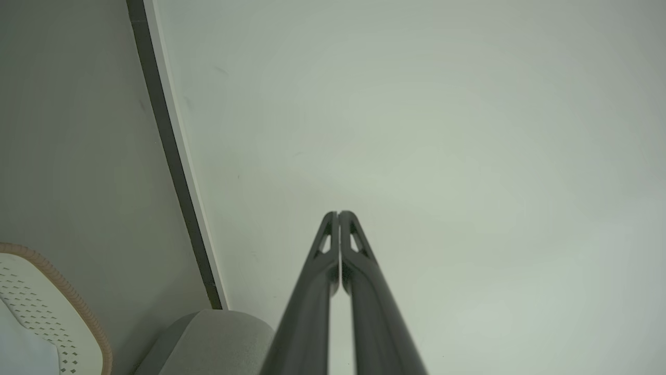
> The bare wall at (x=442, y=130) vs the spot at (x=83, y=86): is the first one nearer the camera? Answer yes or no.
No.
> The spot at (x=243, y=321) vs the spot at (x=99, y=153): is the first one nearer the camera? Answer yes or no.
No.
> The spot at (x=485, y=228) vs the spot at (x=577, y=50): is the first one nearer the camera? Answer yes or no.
No.
